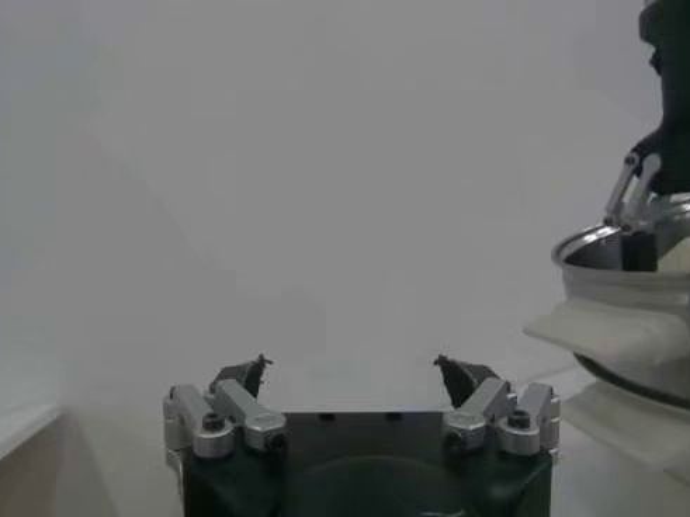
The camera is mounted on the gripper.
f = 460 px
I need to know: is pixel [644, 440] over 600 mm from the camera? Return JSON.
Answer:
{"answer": false}
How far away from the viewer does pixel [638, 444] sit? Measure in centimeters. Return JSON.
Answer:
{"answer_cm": 26.3}
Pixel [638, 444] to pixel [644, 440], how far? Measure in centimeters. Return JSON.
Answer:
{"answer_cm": 0.4}
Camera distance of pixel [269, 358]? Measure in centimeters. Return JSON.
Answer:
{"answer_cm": 64.0}
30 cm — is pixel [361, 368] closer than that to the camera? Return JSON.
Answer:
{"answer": false}
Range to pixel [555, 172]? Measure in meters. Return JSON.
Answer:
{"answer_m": 0.624}
